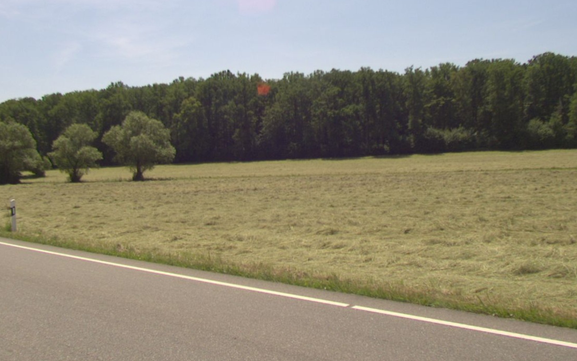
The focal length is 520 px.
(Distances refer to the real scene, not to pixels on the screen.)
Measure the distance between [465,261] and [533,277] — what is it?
6.92ft

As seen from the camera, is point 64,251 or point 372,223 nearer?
point 64,251

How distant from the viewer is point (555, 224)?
62.9 feet

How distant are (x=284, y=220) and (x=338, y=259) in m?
12.6

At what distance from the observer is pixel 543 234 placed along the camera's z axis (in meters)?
18.1

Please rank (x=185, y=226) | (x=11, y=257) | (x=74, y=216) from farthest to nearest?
(x=74, y=216) > (x=185, y=226) > (x=11, y=257)

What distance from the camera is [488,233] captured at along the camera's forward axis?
19.0 meters

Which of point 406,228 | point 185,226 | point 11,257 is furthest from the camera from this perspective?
point 185,226

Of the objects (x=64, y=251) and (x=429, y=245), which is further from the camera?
(x=429, y=245)

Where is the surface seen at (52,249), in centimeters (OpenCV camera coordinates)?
(-568, 160, 1237)

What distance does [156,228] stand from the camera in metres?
26.3

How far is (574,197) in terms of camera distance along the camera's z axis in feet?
99.1

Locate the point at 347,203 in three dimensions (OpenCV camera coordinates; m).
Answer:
(4.10, 1.55, 36.79)

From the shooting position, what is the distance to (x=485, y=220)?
2184 centimetres

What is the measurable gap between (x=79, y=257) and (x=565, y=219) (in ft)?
58.3

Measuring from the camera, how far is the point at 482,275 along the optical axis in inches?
503

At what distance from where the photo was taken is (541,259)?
13.9 meters

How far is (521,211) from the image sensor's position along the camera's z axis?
24.8m

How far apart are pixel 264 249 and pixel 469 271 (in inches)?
293

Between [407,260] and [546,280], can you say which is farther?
[407,260]

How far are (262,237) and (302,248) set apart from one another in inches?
133

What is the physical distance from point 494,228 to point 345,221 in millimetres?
6986

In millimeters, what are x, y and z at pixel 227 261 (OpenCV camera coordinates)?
(-1913, 2455, 16329)
